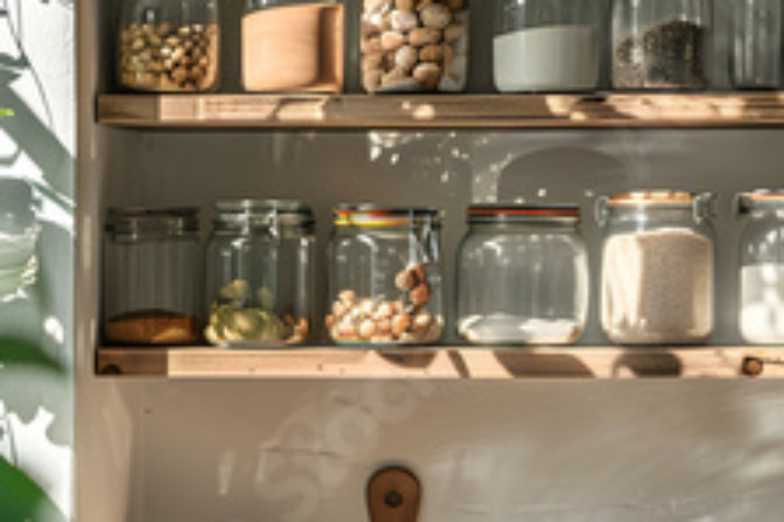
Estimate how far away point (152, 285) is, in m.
2.68
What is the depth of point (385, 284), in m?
2.63
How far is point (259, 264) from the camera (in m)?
2.67
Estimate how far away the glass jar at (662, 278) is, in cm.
261.7
